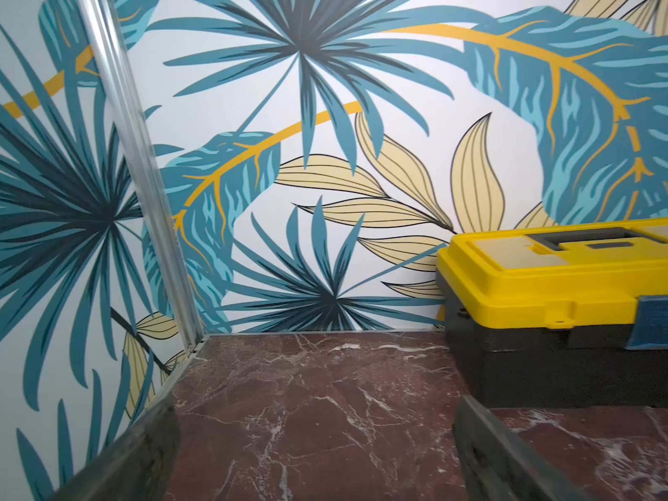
Relative to pixel (494, 483), pixel (504, 339) is further back by 23.5 cm.
Pixel (85, 205) and pixel (8, 383) sit about 21.9 cm from each other.
From the lens, pixel (618, 418) is about 35.9 cm away.
The camera depth at pixel (182, 464) is 33.1 cm.
Looking at pixel (142, 79) and pixel (8, 383), the camera sits closer to pixel (8, 383).
From pixel (504, 339) to pixel (494, 483) it is 27.5 cm.
Seen from the camera, pixel (85, 205) lies at a depth of 37.6 cm.
